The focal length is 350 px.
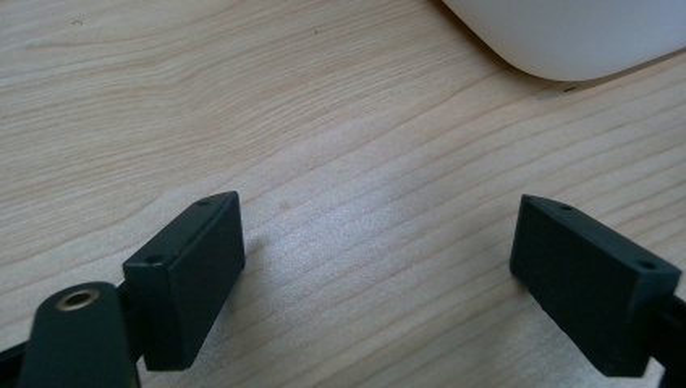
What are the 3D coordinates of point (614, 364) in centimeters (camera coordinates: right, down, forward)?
(4.8, 3.0, 6.1)

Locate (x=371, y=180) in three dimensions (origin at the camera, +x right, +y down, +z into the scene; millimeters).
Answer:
(9, -5, 117)

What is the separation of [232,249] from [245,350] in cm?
2.9

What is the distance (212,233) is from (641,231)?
4.92 inches

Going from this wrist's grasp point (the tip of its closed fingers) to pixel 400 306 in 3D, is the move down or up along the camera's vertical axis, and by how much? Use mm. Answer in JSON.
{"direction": "down", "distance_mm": 24}

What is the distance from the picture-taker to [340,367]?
0.298 ft

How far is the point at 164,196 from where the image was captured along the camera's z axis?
11.4cm

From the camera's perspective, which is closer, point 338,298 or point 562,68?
point 338,298

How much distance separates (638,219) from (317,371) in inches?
4.27

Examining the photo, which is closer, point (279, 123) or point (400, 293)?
point (400, 293)

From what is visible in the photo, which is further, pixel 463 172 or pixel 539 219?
pixel 463 172

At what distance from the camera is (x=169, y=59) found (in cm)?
14.2

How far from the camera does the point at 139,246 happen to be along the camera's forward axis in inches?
4.16

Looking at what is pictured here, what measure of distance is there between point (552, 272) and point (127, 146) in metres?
0.134

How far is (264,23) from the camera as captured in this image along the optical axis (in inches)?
5.99

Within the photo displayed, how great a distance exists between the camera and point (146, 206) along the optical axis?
0.112 m

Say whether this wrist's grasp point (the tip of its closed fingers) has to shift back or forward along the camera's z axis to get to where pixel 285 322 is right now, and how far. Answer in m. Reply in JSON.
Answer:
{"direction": "back", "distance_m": 0.017}

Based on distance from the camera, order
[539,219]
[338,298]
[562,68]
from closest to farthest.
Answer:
[539,219] < [338,298] < [562,68]

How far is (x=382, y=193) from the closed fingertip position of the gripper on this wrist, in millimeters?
9

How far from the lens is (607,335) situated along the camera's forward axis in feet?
0.202

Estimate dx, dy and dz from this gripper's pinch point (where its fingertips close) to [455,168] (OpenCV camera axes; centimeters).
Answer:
(2.8, -1.6, 0.5)

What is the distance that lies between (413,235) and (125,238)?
0.289ft

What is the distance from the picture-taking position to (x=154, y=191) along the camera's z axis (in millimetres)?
114

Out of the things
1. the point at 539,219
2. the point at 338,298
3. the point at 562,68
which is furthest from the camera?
the point at 562,68

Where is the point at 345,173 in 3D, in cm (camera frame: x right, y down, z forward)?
(0.1, -0.7, 11.8)

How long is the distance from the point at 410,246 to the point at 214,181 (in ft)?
0.219

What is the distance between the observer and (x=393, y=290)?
0.100 metres
